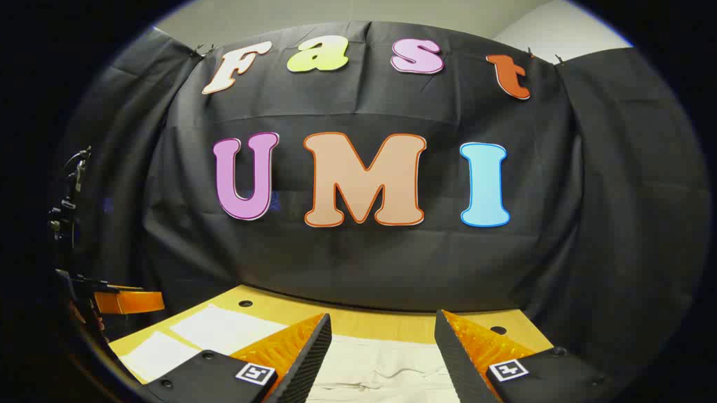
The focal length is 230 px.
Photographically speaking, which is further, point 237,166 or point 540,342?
point 237,166

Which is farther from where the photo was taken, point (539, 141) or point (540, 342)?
point (539, 141)

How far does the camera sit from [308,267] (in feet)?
2.161

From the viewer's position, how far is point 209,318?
459mm

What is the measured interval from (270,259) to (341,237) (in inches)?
10.44

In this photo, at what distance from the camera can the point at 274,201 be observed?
2.110 feet

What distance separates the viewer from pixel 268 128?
2.065 ft

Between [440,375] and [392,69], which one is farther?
[392,69]

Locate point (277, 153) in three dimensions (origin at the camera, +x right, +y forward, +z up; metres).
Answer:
(-0.246, 0.629, 0.168)

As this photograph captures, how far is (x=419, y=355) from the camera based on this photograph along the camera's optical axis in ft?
1.263

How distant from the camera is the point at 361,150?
602 mm

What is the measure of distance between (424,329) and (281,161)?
2.278 ft

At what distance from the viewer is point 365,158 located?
0.601 meters

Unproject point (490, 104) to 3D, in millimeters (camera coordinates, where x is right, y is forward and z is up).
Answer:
(395, 539, 356)

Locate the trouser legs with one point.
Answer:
(376, 398)

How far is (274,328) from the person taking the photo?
1.598 feet

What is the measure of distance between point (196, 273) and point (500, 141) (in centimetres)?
119.4

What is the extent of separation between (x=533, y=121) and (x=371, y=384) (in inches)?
36.86
